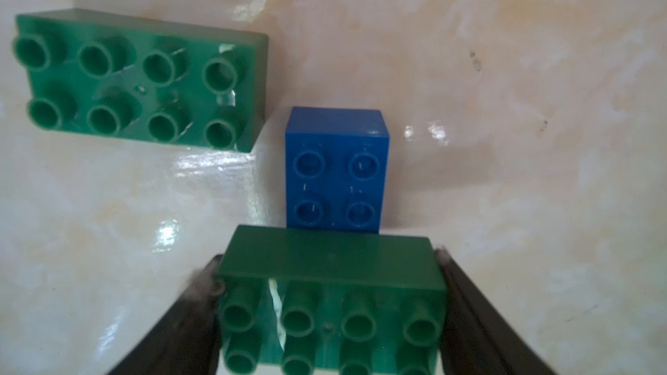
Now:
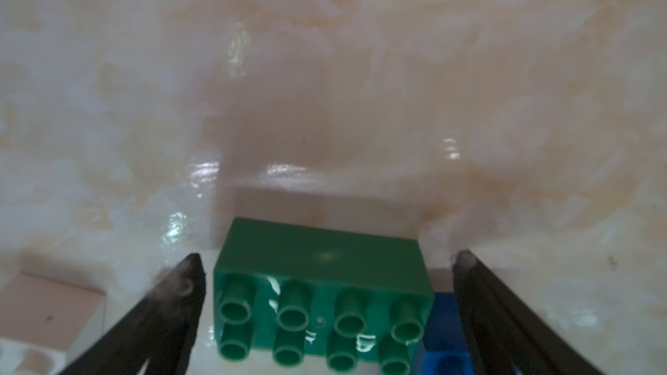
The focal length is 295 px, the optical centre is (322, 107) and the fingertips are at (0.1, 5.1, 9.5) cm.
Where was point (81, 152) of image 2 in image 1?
out of view
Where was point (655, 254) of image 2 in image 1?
[518, 48]
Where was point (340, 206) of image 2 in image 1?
out of view
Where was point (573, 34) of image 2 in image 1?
out of view
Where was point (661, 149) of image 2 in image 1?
out of view
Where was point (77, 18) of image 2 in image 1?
out of view
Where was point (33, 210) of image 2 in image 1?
out of view
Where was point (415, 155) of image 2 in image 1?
out of view
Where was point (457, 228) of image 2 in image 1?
[306, 17]
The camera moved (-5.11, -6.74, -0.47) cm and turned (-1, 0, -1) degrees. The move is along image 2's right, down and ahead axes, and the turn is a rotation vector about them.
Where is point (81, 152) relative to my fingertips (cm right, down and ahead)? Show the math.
Same point in image 1: out of view, so can't triangulate
Estimated depth: about 9.2 cm
Right of the camera = (x - centre x) * depth / focal length = (81 - 322) * 9.2 / 295 = -7.5 cm
Down from the camera = (y - centre y) * depth / focal length = (152 - 107) * 9.2 / 295 = 1.4 cm
From the fingertips = (right, down, depth) - fingertips = (-7.5, 1.4, 9.2) - (0.1, 5.1, 9.5) = (-7.6, -3.7, -0.3) cm
Would closing now pinch that exact spot? no
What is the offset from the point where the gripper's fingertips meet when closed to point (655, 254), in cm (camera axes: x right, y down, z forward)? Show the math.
Same point in image 1: (518, 48)
Lens distortion: small
Without the rotation = (518, 48) rotated by (1, 0, 1) degrees = (520, 46)
Parallax in y = 46 - 254 = -208 px
Pixels from centre = 46 - 107 = -61 px
Depth = (focal length * move down - pixels from centre * move ahead) / parallax = (295 * (-6.74) - (-61) * (-0.47)) / (-208) = (-1988.3 - 28.67) / (-208) = -2016.97 / (-208) = 9.7 cm
Right of the camera: about 11.0 cm
Down from the camera: about 4.5 cm
From the fingertips = (right, down, depth) - fingertips = (11.0, 4.5, 9.7) - (0.1, 5.1, 9.5) = (10.9, -0.6, 0.2) cm
Would closing now pinch that exact spot? no
